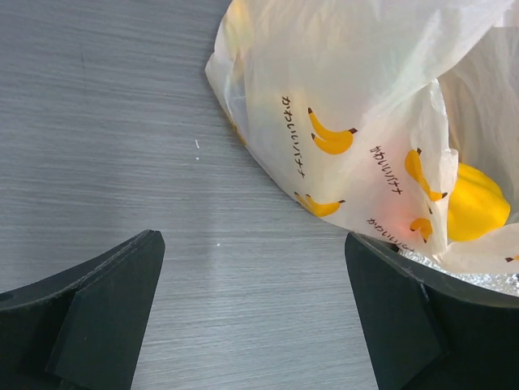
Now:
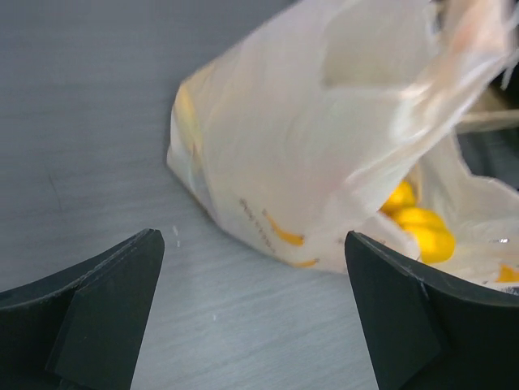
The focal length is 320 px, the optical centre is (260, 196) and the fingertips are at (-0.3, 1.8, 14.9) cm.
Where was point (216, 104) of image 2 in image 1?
out of view
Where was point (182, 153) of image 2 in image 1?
[224, 58]
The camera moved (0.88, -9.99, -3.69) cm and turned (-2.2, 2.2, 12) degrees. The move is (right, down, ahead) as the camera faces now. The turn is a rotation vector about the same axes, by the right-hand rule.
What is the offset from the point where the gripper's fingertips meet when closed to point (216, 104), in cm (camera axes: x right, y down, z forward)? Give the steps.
In image 1: out of view, so can't triangulate
Estimated depth ≈ 29.6 cm
Right of the camera = (x − centre x) × depth ÷ focal length = (216 − 260) × 29.6 ÷ 320 = -4.1 cm
Down from the camera = (y − centre y) × depth ÷ focal length = (104 − 196) × 29.6 ÷ 320 = -8.5 cm
Offset = (right, down, depth) − fingertips = (-4.1, -8.5, 29.6) − (-0.3, 1.8, 14.9) = (-3.8, -10.3, 14.7) cm
Would closing now pinch that exact spot? no
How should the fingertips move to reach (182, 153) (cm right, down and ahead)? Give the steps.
In image 1: (224, 58)
Lens distortion: small
With the camera's turn undone = (224, 58) rotated by (2.2, -2.2, -12) degrees = (181, 54)
Disparity in y = 54 − 153 = -99 px
Pixels from centre = 54 − 196 = -142 px
Depth = (focal length × move down − pixels from centre × move ahead) ÷ disparity = (320 × (-9.99) − (-142) × (-3.69)) ÷ (-99) = (-3196.8 − 523.98) ÷ (-99) = -3720.78 ÷ (-99) = 37.6 cm
Right of the camera = (x − centre x) × depth ÷ focal length = (182 − 260) × 37.6 ÷ 320 = -9.2 cm
Down from the camera = (y − centre y) × depth ÷ focal length = (153 − 196) × 37.6 ÷ 320 = -5.1 cm
Offset = (right, down, depth) − fingertips = (-9.2, -5.1, 37.6) − (-0.3, 1.8, 14.9) = (-8.9, -6.9, 22.7) cm
Would closing now pinch that exact spot? no
